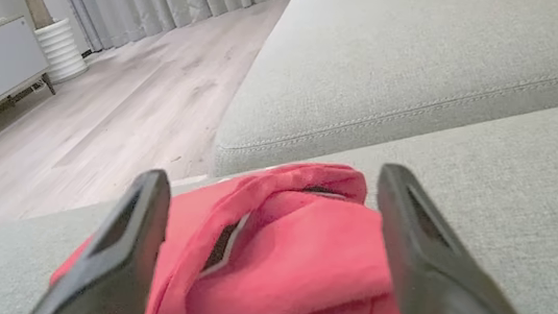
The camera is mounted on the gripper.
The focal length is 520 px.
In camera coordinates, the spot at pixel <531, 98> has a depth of 533mm.
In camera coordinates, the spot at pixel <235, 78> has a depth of 2140mm.
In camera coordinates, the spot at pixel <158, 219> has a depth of 97mm.
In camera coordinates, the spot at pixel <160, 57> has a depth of 3083mm.
